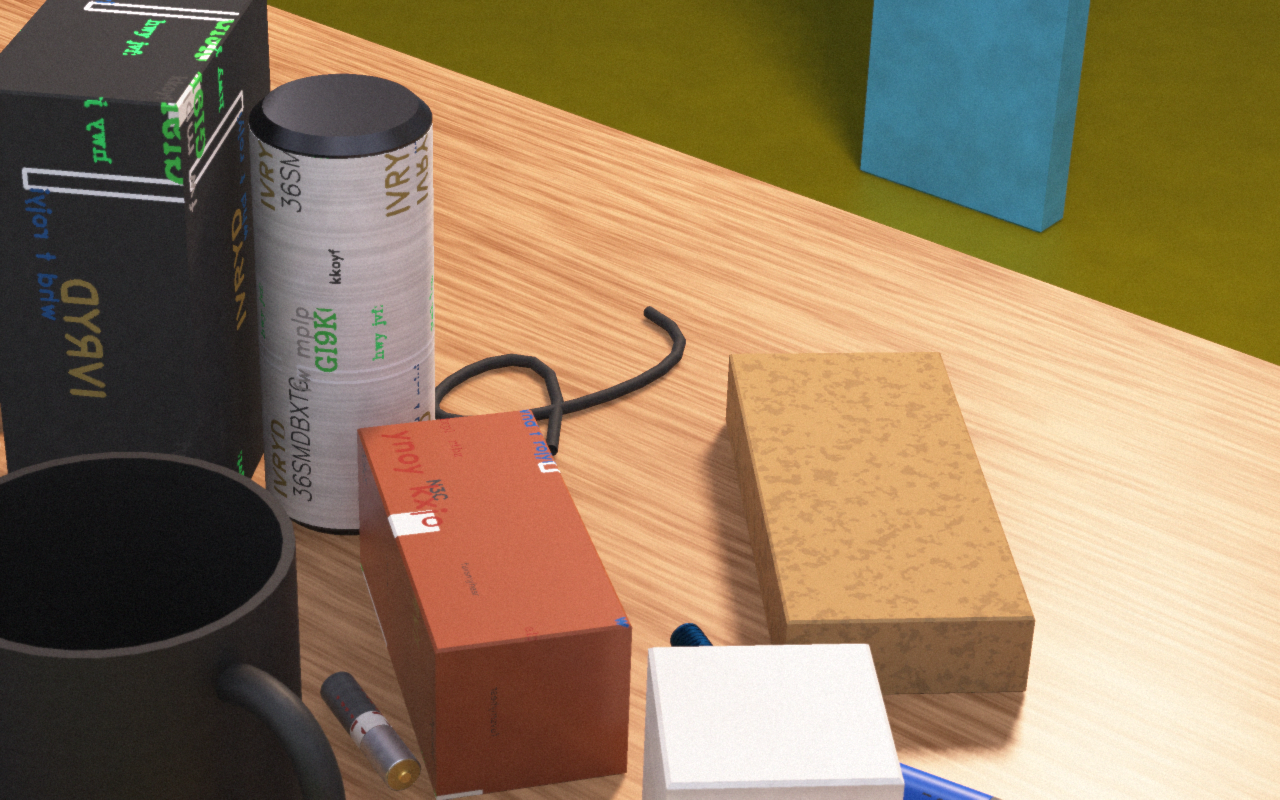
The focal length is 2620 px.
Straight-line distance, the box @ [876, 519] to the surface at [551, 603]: 5.0 inches.
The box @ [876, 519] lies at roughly 30.4 inches from the camera.
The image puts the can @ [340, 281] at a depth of 29.7 inches.
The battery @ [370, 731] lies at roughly 27.7 inches from the camera.
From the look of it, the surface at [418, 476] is 29.2 inches from the camera.
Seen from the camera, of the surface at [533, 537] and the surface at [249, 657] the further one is the surface at [533, 537].
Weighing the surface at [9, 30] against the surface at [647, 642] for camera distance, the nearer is the surface at [647, 642].
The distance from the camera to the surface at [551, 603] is 27.1 inches.
